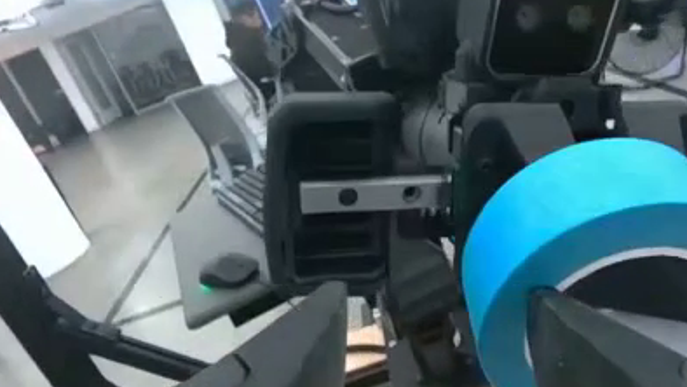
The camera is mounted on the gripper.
Guess how far the roll located at (x=621, y=250) is from the lens. Roughly is fine.
about 97 mm
the depth at the point at (x=0, y=185)? Roughly is fine.
about 3738 mm
Depth reading at the point at (x=576, y=183)? Roughly is fine.
about 102 mm
does the point at (x=157, y=42) sit closer to the lens than the point at (x=562, y=44) does
(yes/no)
no
